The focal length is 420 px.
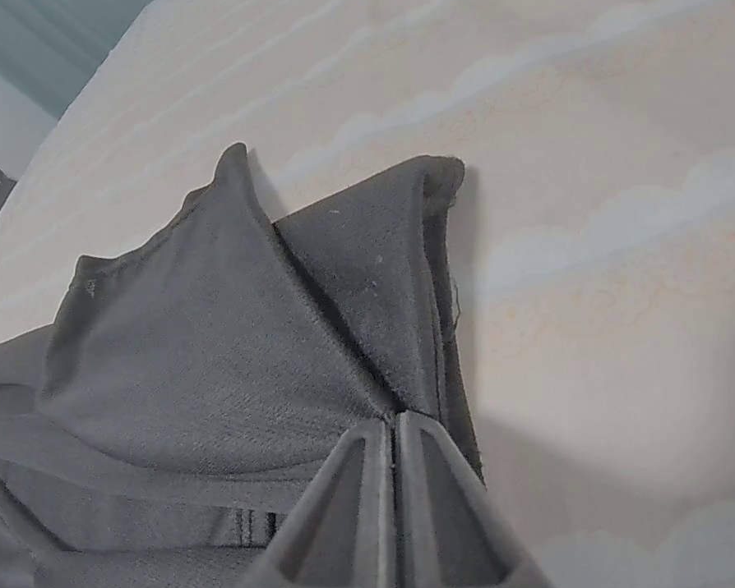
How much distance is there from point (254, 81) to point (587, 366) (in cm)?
26.0

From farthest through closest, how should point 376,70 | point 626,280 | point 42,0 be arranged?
point 42,0 > point 376,70 > point 626,280

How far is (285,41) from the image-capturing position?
0.260 metres

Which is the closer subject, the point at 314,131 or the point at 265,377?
the point at 265,377

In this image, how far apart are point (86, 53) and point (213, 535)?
2360mm

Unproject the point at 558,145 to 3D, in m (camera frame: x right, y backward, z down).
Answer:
(0.058, -0.116, -0.043)

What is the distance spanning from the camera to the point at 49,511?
17.8 cm

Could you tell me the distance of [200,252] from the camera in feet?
0.585

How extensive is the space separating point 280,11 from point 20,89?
2.630 m

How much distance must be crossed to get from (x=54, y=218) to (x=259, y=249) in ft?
1.406

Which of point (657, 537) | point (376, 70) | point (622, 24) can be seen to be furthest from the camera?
point (376, 70)

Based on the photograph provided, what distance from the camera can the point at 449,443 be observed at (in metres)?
0.085

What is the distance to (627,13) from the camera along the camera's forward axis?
11.6 centimetres

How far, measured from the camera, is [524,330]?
0.104 metres

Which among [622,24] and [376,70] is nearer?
[622,24]

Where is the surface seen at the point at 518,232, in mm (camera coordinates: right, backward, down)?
(42, -114, -16)

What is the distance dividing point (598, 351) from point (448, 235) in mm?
55

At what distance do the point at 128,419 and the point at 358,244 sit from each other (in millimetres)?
115

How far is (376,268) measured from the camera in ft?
0.385

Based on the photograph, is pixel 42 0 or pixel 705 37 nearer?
pixel 705 37

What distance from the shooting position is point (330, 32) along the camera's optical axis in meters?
0.228

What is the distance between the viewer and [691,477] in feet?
0.235

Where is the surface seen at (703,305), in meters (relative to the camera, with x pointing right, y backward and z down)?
(0.075, -0.081, 0.006)
